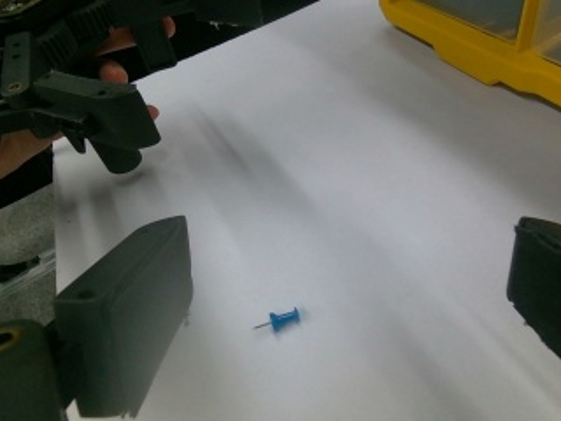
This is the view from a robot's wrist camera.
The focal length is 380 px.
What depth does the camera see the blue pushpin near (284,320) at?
18.0 cm
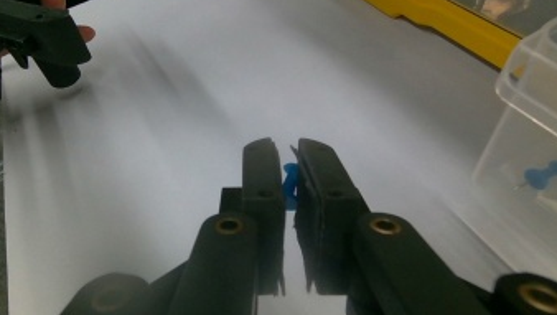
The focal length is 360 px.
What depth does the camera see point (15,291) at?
18.4 cm
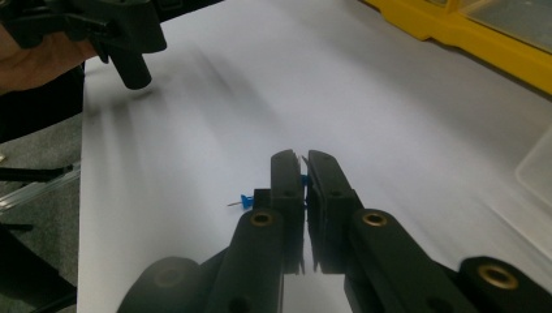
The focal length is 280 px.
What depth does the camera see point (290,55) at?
26.4 cm
